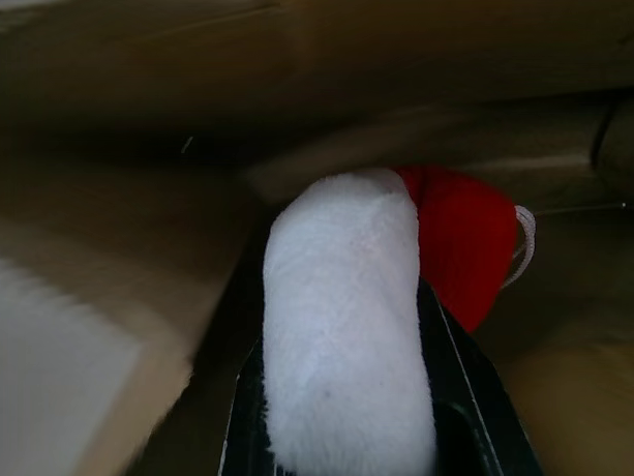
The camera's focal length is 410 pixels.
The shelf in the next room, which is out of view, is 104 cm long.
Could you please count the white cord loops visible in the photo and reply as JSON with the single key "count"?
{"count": 1}

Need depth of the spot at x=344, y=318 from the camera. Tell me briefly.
I'd estimate 58 mm.

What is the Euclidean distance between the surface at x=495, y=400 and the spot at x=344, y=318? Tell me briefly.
Looks like 27 mm.

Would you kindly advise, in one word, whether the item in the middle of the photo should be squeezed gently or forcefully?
Gently

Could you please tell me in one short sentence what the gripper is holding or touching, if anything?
The gripper is holding a soft, fuzzy white item with a red part.

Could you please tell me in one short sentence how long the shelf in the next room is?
The shelf in the next room is 104 cm long.

